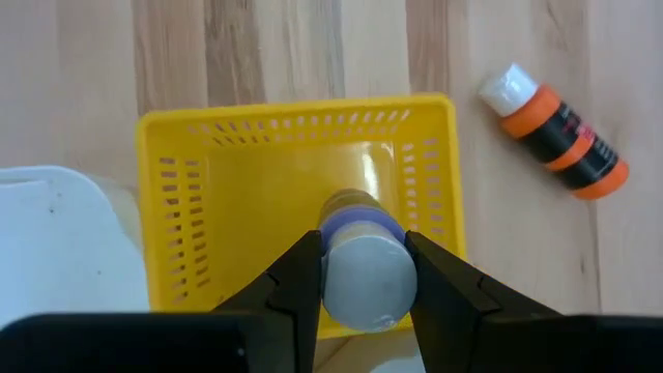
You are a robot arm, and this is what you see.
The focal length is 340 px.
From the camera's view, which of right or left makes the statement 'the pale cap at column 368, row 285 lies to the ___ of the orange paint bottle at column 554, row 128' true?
left
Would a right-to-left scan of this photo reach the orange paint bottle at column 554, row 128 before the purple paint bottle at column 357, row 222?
yes
